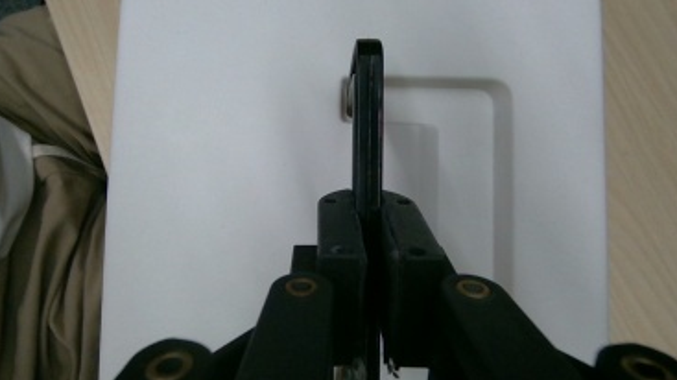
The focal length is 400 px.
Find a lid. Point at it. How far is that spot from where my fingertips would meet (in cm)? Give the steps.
Where the fingertips would meet: pixel (353, 215), depth ≈ 11.2 cm
Lid: pixel (227, 109), depth ≈ 18.1 cm
Forward = object depth - fingertip depth = 18.1 - 11.2 = 6.9 cm
Right of the fingertips ≈ -5.1 cm
Down from the fingertips ≈ -4.3 cm
Distance = √(forward² + right² + down²) = √(6.9² + (-5.1)² + (-4.3)²) = 9.6 cm
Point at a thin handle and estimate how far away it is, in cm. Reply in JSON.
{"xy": [368, 117], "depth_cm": 9.4}
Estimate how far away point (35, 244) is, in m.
0.369
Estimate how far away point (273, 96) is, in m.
0.181
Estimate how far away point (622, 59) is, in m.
0.337
